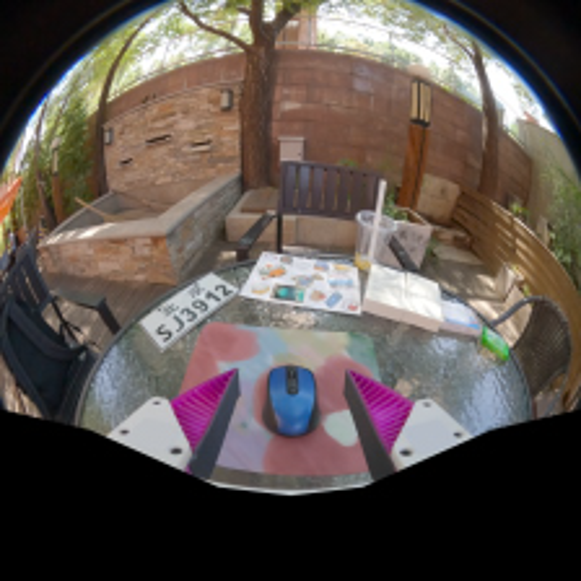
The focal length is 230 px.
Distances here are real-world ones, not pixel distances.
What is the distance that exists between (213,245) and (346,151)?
2.16 metres

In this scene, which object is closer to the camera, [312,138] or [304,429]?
[304,429]

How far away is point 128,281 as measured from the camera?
1534mm

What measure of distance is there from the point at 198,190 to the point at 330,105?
81.29 inches

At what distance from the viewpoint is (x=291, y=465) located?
182 millimetres

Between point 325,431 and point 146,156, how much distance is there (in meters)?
3.77

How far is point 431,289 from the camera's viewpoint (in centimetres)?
38.6

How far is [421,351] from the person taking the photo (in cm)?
30.4

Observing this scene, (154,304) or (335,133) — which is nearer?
(154,304)

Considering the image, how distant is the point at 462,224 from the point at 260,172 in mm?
3010

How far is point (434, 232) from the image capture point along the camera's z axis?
2.39 metres

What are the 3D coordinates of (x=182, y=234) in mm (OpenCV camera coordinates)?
(-796, -407, 1510)

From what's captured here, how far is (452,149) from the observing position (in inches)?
88.85

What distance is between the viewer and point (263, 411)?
0.23 m

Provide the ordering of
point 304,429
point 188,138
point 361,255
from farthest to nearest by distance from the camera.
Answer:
point 188,138 > point 361,255 > point 304,429

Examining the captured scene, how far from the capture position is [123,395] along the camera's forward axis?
0.21 meters

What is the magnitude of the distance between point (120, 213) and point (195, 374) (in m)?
3.89

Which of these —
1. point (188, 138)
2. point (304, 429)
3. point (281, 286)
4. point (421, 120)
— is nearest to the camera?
point (304, 429)

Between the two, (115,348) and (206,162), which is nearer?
(115,348)

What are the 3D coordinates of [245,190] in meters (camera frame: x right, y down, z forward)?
(-0.606, -1.317, 2.776)

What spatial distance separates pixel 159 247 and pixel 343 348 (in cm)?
146.4

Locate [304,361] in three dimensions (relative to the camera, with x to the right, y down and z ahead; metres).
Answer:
(0.019, 0.095, 0.290)

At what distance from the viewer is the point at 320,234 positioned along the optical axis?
2.10 m
